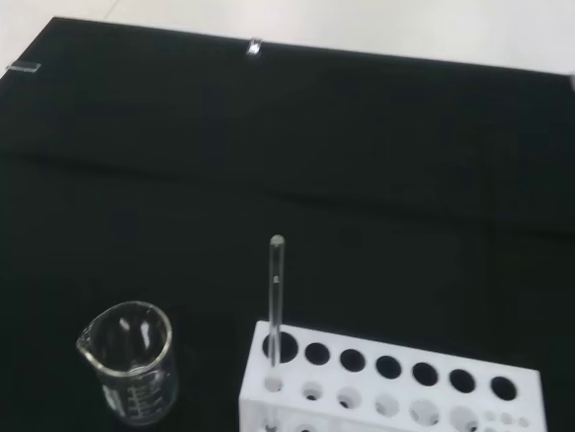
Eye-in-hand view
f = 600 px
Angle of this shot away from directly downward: 43°
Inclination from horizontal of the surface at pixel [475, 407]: 4°
